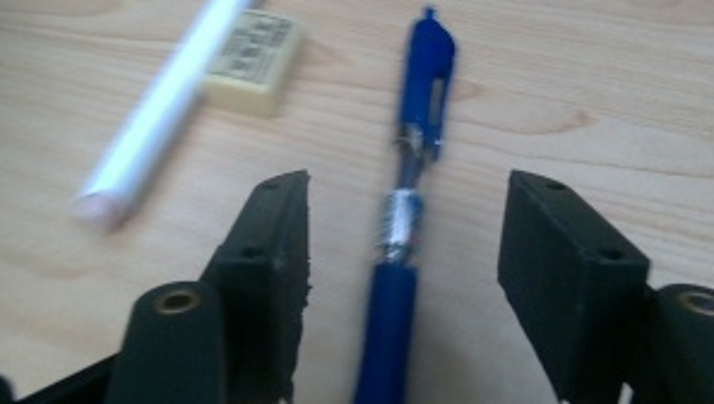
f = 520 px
depth to the stick at [195, 58]:
0.159 metres.
viewer distance to pixel [700, 116]:
0.160 metres.
the eraser at [256, 58] or the pen at [400, 265] farther away:
The eraser.
straight-line distance the pen at [400, 265] to the eraser at [256, 58]:
0.076 metres.
pixel [357, 277] camera range:
0.135 metres.
pixel [457, 104] z-depth:
0.163 metres.
depth of pixel [462, 284]:
0.134 metres.
